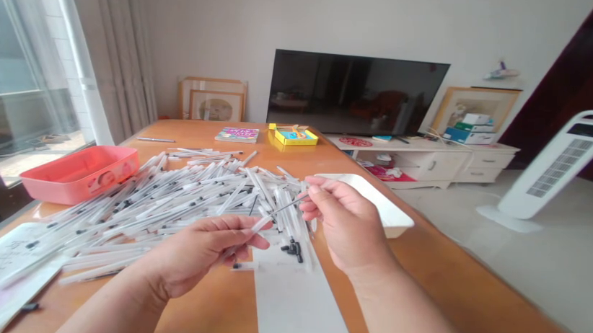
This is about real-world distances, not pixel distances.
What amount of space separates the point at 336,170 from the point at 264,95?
1136 millimetres

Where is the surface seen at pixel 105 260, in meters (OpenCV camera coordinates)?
(-0.283, 0.185, 0.329)

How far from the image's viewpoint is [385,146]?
194.3 cm

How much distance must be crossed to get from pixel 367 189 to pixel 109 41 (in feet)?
4.020

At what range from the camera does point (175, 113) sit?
5.337 feet

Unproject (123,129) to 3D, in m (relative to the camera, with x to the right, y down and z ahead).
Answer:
(-0.888, -0.246, 1.039)

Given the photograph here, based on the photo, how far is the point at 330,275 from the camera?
37.8 cm

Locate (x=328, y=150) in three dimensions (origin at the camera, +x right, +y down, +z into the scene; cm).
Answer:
(11.8, -8.6, 92.7)

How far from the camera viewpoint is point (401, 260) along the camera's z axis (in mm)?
430

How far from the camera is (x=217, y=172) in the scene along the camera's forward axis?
0.596m

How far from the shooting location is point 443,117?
7.773 feet

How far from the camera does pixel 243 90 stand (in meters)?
1.633

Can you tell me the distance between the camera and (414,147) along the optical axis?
6.830 ft

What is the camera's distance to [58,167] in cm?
46.3

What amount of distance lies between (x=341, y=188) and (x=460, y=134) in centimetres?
255.9
